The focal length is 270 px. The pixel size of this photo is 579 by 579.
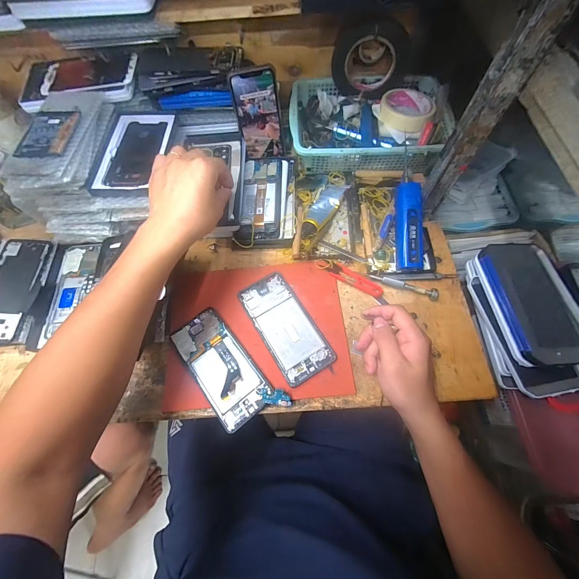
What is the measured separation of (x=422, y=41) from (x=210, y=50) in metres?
0.348

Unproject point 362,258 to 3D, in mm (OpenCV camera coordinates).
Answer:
(115, -49, 432)

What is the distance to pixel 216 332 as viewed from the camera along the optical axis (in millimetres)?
393

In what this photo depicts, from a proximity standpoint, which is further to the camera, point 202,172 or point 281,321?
point 281,321

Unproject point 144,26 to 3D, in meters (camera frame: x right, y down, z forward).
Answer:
(-0.195, -0.355, 0.370)

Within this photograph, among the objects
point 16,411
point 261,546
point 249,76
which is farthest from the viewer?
point 249,76

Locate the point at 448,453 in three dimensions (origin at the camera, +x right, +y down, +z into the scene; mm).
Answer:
(172, 177, 296)

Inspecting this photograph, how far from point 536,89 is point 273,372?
1.379 feet

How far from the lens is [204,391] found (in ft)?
1.181

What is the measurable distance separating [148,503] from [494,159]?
125.7 centimetres

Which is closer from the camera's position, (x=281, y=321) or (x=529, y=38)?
(x=529, y=38)

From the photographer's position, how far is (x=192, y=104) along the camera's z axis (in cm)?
45.7

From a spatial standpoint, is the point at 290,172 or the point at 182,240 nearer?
the point at 182,240

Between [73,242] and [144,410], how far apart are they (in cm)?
28.6

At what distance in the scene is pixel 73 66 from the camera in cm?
44.8

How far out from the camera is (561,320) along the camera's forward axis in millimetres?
360

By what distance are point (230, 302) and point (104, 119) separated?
336 mm

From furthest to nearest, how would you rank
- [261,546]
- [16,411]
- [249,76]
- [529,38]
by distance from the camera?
[249,76] > [261,546] > [529,38] > [16,411]

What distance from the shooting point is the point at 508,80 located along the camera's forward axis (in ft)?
0.911

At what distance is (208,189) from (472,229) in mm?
530

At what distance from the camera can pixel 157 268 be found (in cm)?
28.5

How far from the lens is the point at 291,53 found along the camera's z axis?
465mm

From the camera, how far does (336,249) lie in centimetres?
44.5
